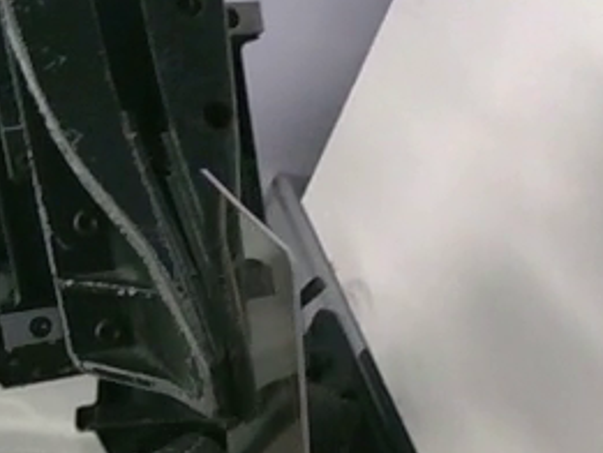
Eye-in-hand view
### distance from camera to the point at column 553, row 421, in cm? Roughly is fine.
37 cm or so.

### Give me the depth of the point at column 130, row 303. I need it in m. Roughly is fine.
I'd say 0.25 m.

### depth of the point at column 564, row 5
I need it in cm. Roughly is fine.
Looks like 45 cm.

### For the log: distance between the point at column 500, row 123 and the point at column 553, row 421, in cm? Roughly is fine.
I get 17 cm.

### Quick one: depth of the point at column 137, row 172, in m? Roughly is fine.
Depth: 0.23 m.

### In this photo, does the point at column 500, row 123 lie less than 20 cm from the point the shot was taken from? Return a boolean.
False

